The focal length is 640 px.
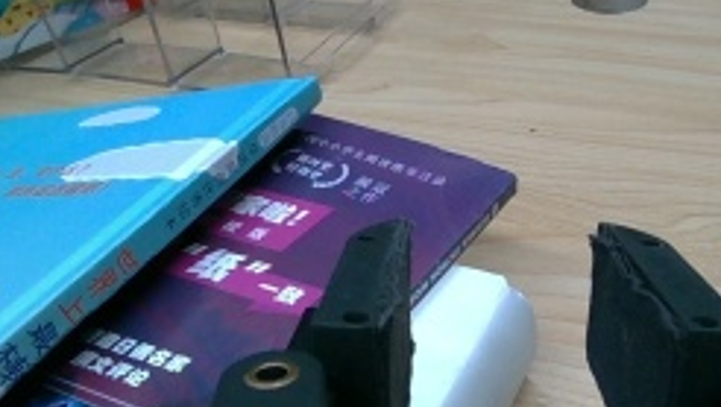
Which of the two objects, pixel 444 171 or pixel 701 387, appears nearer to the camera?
pixel 701 387

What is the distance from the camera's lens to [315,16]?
0.360 m

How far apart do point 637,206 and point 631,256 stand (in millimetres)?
172

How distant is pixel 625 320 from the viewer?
0.278 feet

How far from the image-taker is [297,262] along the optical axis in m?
0.178

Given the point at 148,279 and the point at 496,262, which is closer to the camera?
the point at 148,279

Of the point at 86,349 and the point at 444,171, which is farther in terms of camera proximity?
the point at 444,171

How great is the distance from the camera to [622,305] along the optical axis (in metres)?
0.086

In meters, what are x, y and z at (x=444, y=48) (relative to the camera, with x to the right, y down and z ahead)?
(0.052, -0.094, 0.390)

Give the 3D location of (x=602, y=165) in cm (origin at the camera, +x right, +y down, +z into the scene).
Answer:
(10.6, -1.7, 27.0)

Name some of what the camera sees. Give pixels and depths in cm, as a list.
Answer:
- purple book (271, 267): 17.7 cm

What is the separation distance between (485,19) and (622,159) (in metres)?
0.181

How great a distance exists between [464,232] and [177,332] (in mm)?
80

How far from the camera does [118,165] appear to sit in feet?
0.687

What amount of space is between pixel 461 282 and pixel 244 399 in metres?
0.110

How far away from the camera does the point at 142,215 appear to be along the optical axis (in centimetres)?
17.1

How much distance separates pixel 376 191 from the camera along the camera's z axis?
7.84 inches

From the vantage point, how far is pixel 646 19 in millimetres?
387
